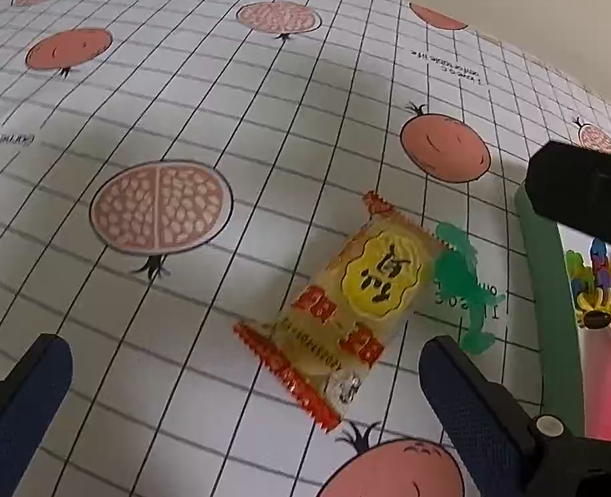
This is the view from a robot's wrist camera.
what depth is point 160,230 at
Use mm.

187 mm

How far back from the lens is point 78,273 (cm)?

16.7 cm

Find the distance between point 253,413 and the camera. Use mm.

154 mm

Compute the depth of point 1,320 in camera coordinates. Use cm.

14.6 cm

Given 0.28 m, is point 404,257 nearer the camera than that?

yes

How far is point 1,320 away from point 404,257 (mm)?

183 mm

